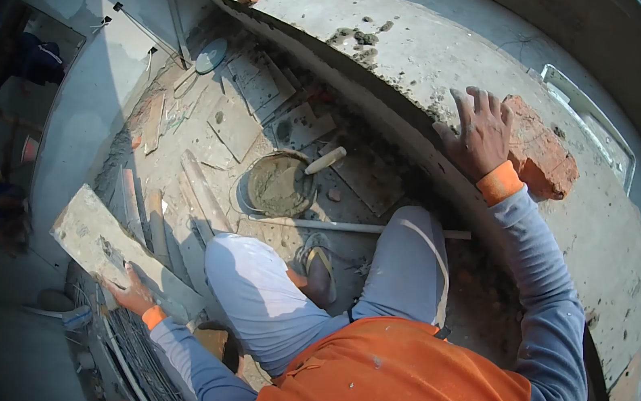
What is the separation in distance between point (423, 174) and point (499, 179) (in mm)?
495

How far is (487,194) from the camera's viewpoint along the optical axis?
11.46 inches

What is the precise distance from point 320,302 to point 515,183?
0.626 metres

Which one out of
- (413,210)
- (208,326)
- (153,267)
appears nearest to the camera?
(153,267)

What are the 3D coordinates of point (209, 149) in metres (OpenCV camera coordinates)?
(-0.568, -0.266, 1.170)

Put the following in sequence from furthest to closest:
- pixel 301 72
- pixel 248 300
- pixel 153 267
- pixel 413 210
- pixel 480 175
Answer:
pixel 301 72 > pixel 413 210 > pixel 153 267 > pixel 248 300 > pixel 480 175

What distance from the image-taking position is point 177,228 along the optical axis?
41.62 inches

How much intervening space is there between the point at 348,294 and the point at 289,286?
0.391 m

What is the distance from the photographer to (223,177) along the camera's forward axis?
109.7 cm

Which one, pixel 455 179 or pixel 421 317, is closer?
pixel 421 317

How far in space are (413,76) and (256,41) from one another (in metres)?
1.138

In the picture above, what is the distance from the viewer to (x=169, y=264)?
3.616 ft

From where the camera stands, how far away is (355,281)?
0.825 m

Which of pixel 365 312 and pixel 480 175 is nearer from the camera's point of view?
pixel 480 175

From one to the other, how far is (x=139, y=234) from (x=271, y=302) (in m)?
1.101

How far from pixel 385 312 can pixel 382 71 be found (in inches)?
20.50

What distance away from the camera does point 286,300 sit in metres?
0.458

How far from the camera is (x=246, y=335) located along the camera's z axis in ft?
1.384

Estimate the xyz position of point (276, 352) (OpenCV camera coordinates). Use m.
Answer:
(-0.090, 0.305, 0.426)

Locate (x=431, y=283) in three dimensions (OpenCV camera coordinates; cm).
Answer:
(24.2, 17.9, 48.1)

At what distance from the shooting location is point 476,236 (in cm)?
64.9

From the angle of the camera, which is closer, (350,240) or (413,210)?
(413,210)

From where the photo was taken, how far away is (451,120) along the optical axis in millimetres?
398
